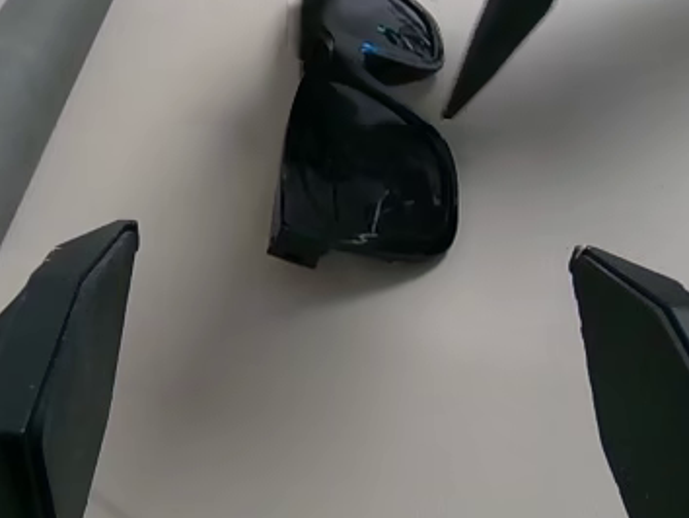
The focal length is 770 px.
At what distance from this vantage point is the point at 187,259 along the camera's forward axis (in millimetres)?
211

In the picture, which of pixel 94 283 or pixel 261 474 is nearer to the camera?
pixel 94 283

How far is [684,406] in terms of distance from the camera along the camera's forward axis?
0.094 meters

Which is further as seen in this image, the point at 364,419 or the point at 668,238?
the point at 668,238

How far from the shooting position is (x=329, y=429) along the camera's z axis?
7.18 inches

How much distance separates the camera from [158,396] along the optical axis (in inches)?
7.23

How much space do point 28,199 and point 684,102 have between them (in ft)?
0.729

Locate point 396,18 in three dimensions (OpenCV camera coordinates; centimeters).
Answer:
(1.8, -8.7, 27.6)

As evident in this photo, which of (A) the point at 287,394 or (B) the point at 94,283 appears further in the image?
(A) the point at 287,394

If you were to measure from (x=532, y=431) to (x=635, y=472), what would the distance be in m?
0.083

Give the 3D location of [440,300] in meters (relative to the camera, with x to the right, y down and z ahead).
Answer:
(0.025, 0.011, 0.210)

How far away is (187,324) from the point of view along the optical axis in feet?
0.647

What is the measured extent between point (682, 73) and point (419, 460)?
189mm

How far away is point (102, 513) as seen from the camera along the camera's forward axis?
0.540 feet

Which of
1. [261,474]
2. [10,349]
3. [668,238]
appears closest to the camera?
[10,349]

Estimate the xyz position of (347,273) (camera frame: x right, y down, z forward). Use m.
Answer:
(0.000, 0.004, 0.213)

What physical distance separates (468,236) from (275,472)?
0.296 ft

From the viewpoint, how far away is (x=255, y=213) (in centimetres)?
22.4

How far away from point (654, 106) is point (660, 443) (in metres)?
0.202

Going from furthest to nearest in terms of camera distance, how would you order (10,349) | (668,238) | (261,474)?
1. (668,238)
2. (261,474)
3. (10,349)

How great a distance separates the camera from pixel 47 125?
0.756 ft

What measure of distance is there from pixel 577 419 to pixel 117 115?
0.542 feet

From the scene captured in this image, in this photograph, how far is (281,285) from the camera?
0.683 feet
